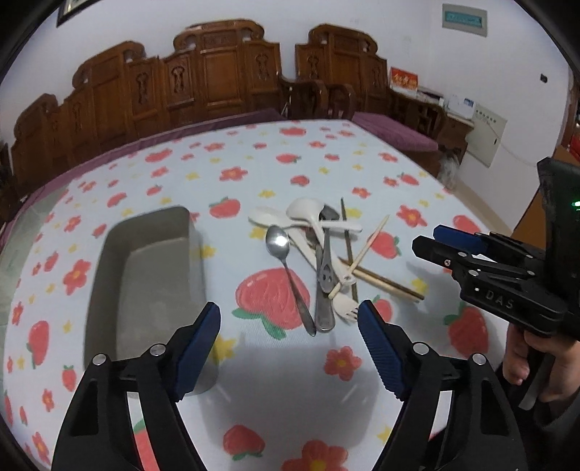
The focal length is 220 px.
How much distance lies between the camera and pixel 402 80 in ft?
3.867

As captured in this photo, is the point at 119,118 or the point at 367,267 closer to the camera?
the point at 367,267

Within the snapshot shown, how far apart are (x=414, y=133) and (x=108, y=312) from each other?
4.649 feet

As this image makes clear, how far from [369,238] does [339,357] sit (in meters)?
0.170

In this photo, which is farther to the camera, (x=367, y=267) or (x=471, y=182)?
(x=471, y=182)

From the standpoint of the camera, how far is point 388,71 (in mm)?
1143

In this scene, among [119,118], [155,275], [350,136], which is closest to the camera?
[155,275]

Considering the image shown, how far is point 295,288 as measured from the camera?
0.791 feet

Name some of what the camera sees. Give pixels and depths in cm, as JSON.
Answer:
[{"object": "lone spoon", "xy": [286, 272], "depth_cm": 25.5}, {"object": "broad handle", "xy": [324, 286], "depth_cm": 22.6}]

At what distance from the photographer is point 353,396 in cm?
16.1

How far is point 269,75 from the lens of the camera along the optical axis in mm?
1012

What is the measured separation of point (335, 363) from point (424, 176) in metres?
0.470

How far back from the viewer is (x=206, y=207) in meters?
0.333

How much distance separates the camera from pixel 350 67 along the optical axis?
1086 millimetres

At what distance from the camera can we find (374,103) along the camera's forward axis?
125.7cm

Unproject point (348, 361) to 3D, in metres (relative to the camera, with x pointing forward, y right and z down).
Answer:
(0.185, 0.056, 0.109)

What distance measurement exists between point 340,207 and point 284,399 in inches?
10.99

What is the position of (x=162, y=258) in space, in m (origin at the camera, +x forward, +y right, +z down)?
(0.257, -0.166, 0.015)
